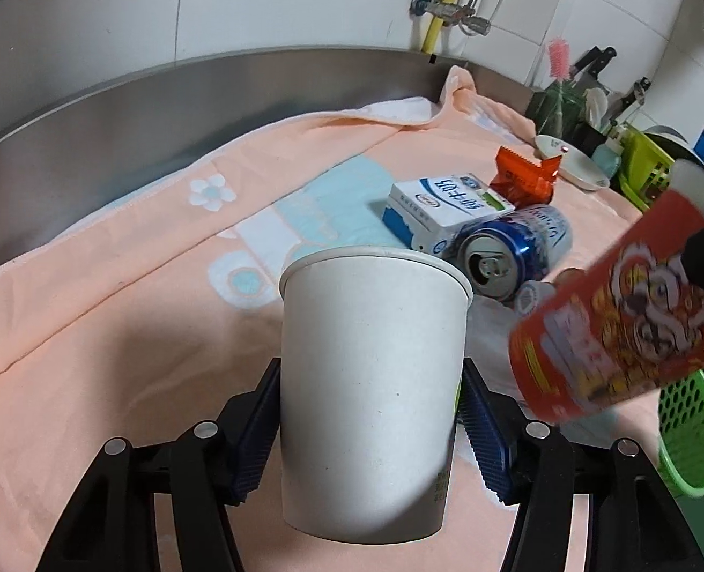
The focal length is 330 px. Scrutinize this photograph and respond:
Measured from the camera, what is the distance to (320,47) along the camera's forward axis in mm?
302

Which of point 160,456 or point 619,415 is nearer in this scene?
point 160,456

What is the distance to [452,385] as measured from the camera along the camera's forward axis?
3.64 inches

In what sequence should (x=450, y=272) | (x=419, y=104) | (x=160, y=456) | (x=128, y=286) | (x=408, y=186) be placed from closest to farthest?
1. (x=160, y=456)
2. (x=450, y=272)
3. (x=128, y=286)
4. (x=408, y=186)
5. (x=419, y=104)

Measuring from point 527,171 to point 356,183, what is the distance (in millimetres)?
170

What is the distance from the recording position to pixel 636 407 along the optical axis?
0.201 meters

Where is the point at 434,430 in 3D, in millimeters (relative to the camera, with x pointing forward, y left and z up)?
(84, -22, -40)

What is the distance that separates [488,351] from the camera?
0.572ft

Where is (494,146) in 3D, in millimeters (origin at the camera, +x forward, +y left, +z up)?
(492, -241, 240)

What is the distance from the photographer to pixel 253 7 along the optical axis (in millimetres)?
221

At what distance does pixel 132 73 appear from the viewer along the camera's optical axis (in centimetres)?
17.8

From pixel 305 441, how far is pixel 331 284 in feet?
0.148

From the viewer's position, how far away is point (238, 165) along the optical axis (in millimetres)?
270

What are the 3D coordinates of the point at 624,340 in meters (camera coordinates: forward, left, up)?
(0.083, -0.092, -0.019)

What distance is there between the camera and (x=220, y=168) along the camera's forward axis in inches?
10.28

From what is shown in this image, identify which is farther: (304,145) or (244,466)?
(304,145)

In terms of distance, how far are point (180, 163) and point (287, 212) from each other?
0.378 ft

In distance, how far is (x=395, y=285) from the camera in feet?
0.299

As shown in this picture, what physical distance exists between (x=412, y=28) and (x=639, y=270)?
1.755ft

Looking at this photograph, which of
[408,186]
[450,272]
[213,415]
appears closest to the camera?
[450,272]

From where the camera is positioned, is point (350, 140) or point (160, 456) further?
point (350, 140)

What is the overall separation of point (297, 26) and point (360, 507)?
402 millimetres

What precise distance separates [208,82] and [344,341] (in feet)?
0.880
